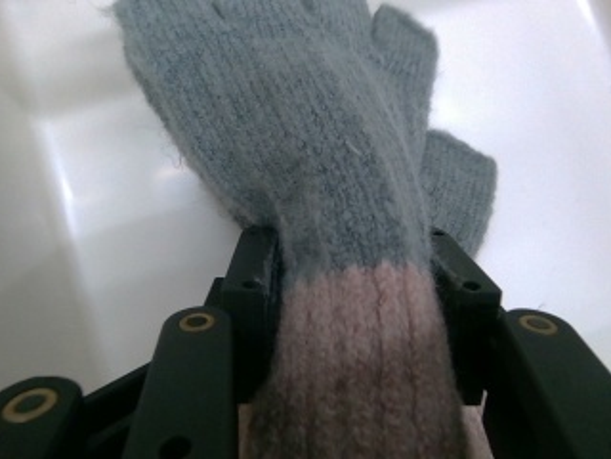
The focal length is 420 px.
> Report the depth value at the spot at pixel (388, 356). Reply in plain English.
It's about 6.9 centimetres away.
> how far is the spot at pixel (58, 350) from the spot at pixel (86, 268) in real life
Reply in plain English.
Somewhere around 2.7 centimetres.
> Now determine: the spot at pixel (358, 268) or the spot at pixel (86, 268), which is farther from the camera? Reply in plain English.
It would be the spot at pixel (86, 268).
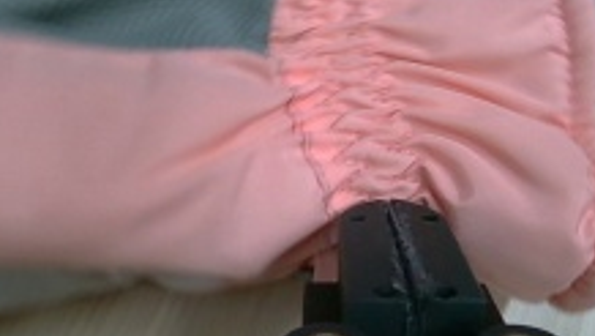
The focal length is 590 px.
> Report the depth value at the gathered cuff fabric at (440, 91). Reply in plain English.
It's about 12.7 centimetres away.
> how far is the spot at pixel (247, 211) from the spot at pixel (225, 247) in real life
Reply in plain English.
Somewhere around 0.8 centimetres.
> Now determine: the spot at pixel (287, 225) or the spot at pixel (110, 31), which is farther from the camera? Reply in plain English.
It would be the spot at pixel (110, 31).
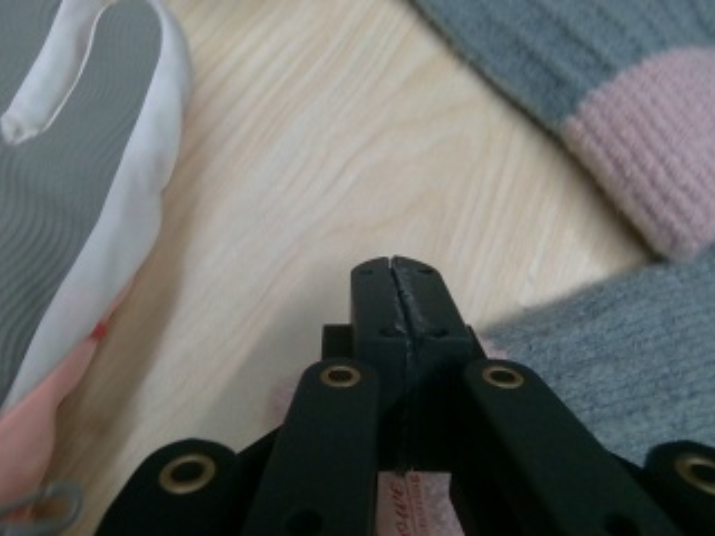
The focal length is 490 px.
> Report the depth value at the spot at pixel (624, 407). Reply in plain English.
It's about 12.0 centimetres away.
> how far is the spot at pixel (620, 260) from the spot at pixel (624, 407) in real life
Reply in plain English.
Somewhere around 4.2 centimetres.
